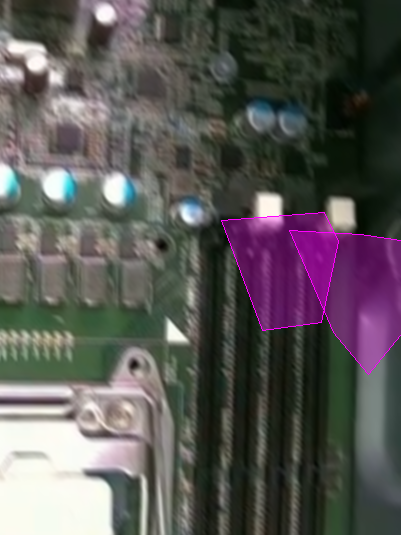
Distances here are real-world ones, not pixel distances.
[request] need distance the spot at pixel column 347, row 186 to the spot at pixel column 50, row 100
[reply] 0.085 meters
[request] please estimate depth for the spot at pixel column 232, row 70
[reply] 0.196 meters
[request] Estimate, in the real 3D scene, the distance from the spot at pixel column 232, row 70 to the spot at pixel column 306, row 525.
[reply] 0.126 meters
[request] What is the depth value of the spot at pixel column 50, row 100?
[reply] 0.185 meters
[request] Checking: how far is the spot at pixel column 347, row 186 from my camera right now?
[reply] 0.203 meters
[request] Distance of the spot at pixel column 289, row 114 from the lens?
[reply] 0.193 meters
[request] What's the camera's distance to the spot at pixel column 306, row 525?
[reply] 0.188 meters
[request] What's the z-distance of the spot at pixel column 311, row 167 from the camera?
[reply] 0.201 meters
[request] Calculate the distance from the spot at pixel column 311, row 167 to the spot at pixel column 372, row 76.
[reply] 0.029 meters
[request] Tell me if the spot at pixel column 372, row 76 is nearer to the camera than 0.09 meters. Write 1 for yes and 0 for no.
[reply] 0
